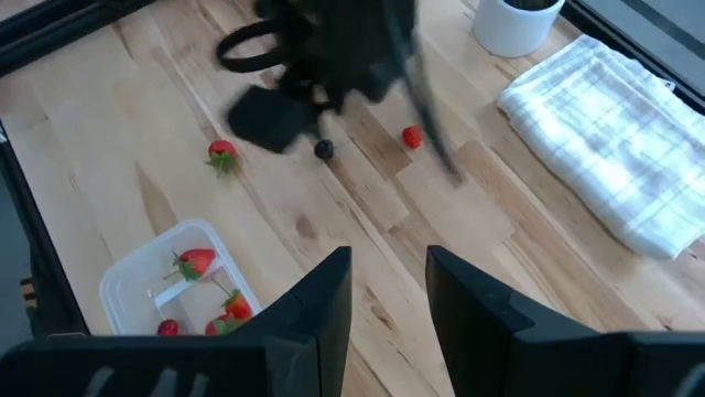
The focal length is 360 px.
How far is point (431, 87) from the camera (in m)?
0.480
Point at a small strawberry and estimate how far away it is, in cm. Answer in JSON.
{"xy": [192, 263], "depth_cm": 37.7}
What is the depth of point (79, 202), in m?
0.439
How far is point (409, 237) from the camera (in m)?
0.410
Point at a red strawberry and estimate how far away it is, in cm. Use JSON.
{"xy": [221, 149], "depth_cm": 42.5}
